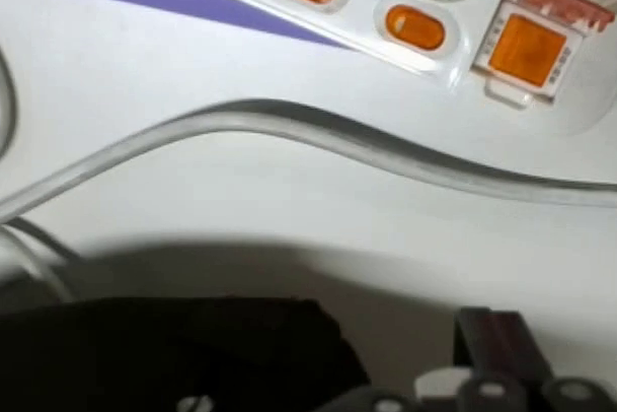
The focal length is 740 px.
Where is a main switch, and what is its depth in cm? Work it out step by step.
Pixel: (528, 50)
Endpoints: (497, 39), (554, 65)
Span in the image = √((554 - 497)² + (65 - 39)²) = 63 px
Physical span ≈ 2.2 cm
Depth = focal length · physical span / span in the image = 740 · 2.2 / 63 = 25.8 cm
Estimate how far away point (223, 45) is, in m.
0.32
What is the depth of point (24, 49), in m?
0.34
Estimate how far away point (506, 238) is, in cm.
34.2
